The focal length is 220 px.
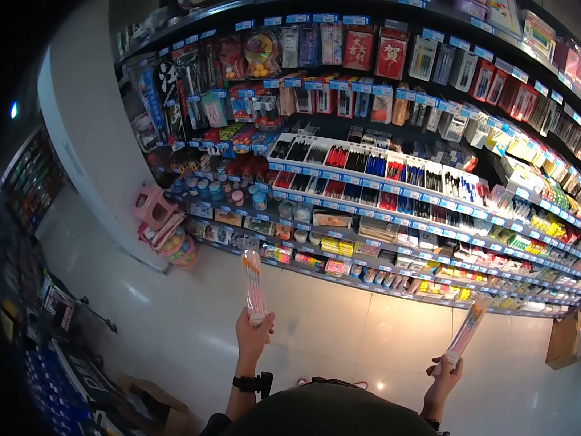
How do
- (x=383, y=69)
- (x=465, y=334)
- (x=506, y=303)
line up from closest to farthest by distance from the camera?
(x=465, y=334)
(x=383, y=69)
(x=506, y=303)

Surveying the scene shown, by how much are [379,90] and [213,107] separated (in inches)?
40.27

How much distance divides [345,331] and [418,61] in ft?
6.235

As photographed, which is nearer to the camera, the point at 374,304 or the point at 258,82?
the point at 258,82

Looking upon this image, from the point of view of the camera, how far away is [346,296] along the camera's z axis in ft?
5.990

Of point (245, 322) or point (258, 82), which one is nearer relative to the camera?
point (245, 322)

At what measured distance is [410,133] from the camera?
119.3 centimetres

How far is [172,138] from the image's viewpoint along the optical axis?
1.677 metres

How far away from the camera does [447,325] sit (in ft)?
4.972

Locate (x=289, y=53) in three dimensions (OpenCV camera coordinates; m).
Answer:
(-0.047, -0.816, 0.894)

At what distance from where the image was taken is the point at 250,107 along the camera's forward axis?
1207 millimetres

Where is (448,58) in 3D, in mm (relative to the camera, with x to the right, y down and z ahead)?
(637, -731, 606)

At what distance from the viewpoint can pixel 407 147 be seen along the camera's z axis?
3.951ft

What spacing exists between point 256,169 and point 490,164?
1519mm

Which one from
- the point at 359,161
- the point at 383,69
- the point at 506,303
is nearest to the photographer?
the point at 383,69

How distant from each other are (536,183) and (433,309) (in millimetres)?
1400

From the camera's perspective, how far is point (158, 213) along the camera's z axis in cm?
185.6

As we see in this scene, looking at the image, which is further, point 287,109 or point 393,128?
point 393,128

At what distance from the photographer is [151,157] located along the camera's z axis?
1.761 m

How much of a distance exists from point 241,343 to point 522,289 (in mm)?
2236

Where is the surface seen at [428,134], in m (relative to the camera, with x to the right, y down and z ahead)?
(0.837, -0.546, 1.136)

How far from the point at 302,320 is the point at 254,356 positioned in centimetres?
141.6

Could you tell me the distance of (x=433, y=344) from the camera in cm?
154.2
